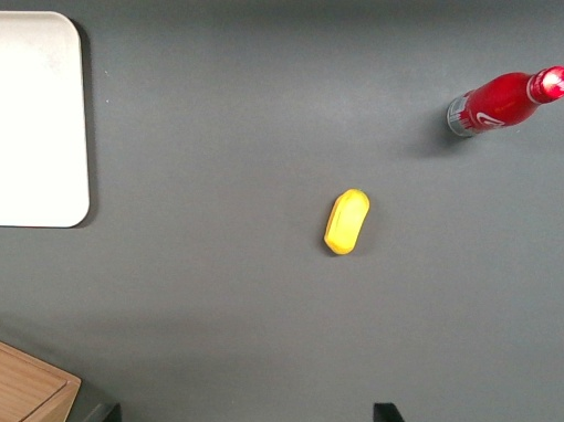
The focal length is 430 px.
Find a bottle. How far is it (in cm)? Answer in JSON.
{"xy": [505, 99], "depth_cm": 40.9}
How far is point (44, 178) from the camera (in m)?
0.56
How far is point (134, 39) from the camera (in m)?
0.53
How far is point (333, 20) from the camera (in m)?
0.52
